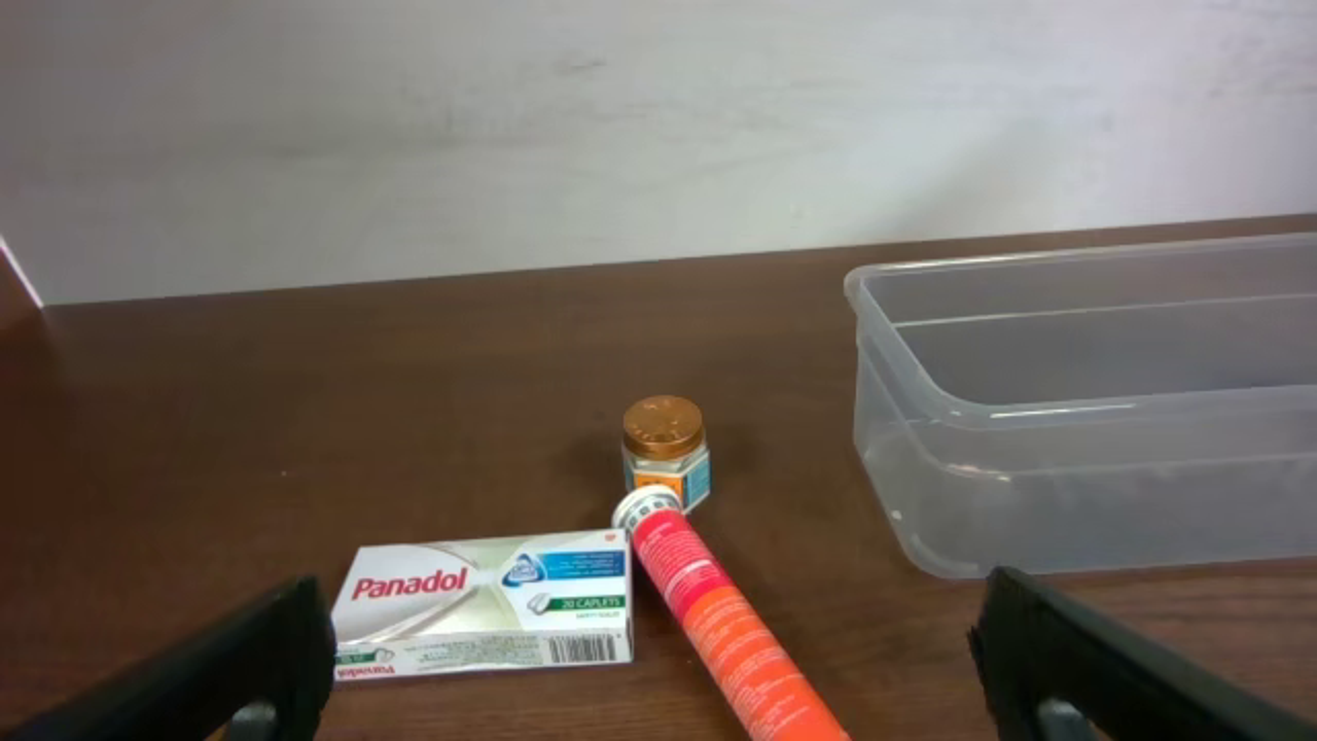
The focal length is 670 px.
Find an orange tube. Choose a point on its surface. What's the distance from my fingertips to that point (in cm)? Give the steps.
Where the fingertips would meet: pixel (651, 609), depth ≈ 9.5 cm
Orange tube: pixel (785, 692), depth ≈ 22.5 cm
Ahead = object depth - fingertip depth = 22.5 - 9.5 = 13.0 cm
Right of the fingertips ≈ 4.4 cm
Down from the fingertips ≈ 7.4 cm
Distance = √(ahead² + right² + down²) = √(13.0² + 4.4² + 7.4²) = 15.6 cm
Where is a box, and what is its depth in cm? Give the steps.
Location: (501, 604)
Edge pixels: (478, 540), (486, 667)
Size in pixels = √((486 - 478)² + (667 - 540)²) = 127 px
Actual size ≈ 5.2 cm
Distance = focal length · actual size / size in pixels = 670 · 5.2 / 127 = 27.4 cm
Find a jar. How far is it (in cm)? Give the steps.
Location: (665, 451)
Edge pixels: (624, 457), (706, 449)
Size in pixels = √((706 - 624)² + (457 - 449)²) = 82 px
Actual size ≈ 4.0 cm
Distance = focal length · actual size / size in pixels = 670 · 4.0 / 82 = 32.7 cm
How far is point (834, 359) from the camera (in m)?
0.458
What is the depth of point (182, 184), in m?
0.577
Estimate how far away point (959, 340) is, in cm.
35.8
